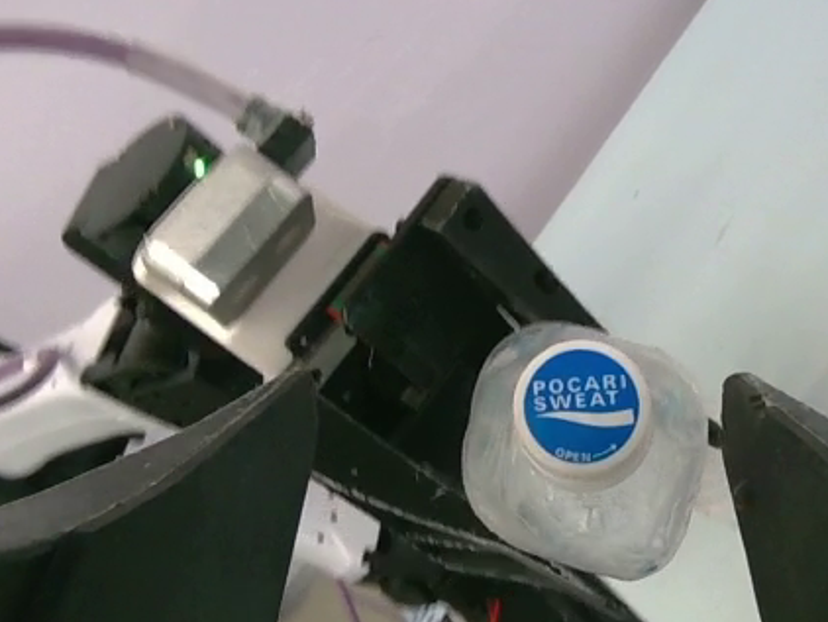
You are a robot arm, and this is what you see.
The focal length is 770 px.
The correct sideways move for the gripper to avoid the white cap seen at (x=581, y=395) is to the left.
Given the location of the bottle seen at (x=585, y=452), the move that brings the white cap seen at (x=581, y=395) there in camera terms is 0.1 cm to the right, 1.1 cm down and 0.2 cm back.
